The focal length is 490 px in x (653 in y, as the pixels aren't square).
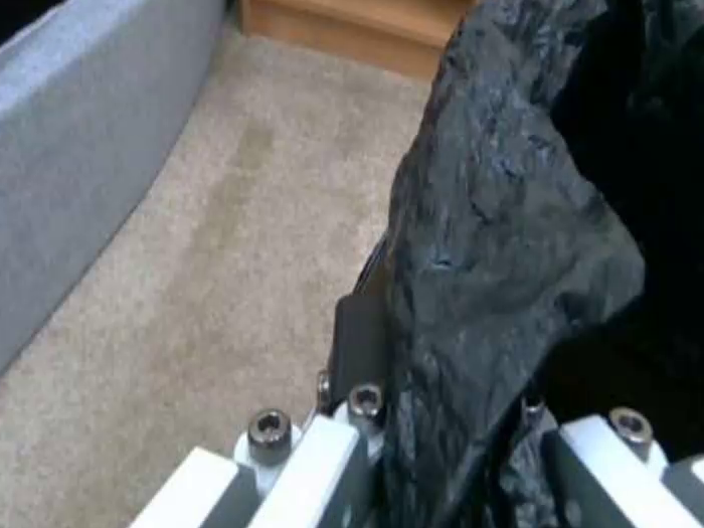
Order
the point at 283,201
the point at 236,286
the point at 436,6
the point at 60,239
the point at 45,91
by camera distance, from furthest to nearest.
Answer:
the point at 436,6
the point at 283,201
the point at 236,286
the point at 60,239
the point at 45,91

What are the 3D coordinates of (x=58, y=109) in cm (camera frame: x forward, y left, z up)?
(45.6, 26.4, 10.4)

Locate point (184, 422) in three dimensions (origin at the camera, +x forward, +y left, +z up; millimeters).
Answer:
(460, 155, -111)

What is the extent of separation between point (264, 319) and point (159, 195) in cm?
20.1

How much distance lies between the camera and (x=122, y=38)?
1.712ft

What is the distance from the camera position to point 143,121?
589 mm

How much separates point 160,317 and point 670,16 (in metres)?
0.488

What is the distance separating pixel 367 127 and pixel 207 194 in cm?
26.4

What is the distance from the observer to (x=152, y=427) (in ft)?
1.488

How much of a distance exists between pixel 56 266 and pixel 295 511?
504 mm

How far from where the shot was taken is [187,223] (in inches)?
23.85

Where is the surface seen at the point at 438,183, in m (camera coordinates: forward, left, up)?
(0.112, -0.020, 0.014)

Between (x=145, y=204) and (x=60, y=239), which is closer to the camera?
(x=60, y=239)

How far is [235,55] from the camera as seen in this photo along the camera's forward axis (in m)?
0.837

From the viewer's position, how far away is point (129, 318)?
20.39 inches

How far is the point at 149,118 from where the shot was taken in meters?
0.600

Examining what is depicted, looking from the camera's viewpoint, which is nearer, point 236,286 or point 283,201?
point 236,286

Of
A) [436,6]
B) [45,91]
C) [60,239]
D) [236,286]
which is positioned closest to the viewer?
[45,91]

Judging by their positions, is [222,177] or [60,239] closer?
[60,239]

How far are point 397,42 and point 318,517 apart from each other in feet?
2.755

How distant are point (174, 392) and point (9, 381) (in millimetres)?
148

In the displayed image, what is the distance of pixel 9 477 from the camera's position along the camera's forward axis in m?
0.414

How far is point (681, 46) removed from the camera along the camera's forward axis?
0.150 m
